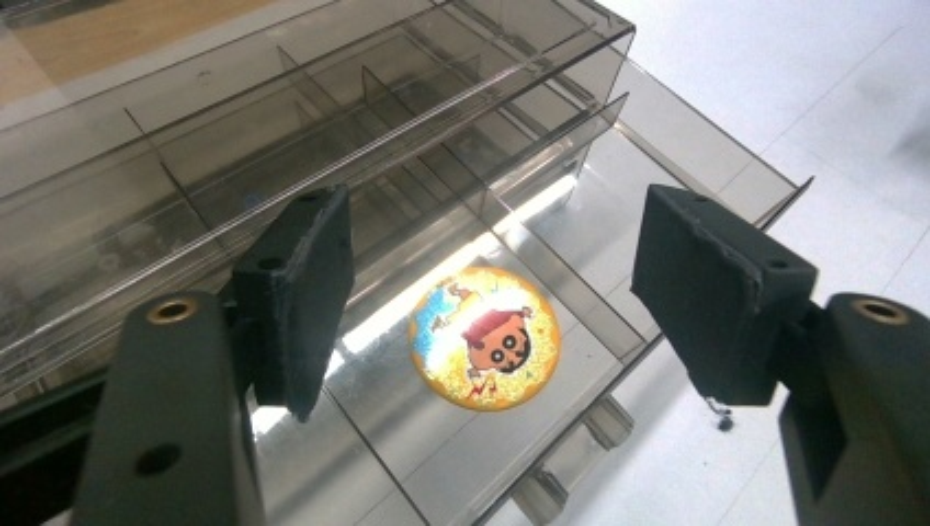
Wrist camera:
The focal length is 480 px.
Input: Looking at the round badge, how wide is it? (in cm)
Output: 4.2 cm
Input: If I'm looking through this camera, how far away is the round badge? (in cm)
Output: 13.4 cm
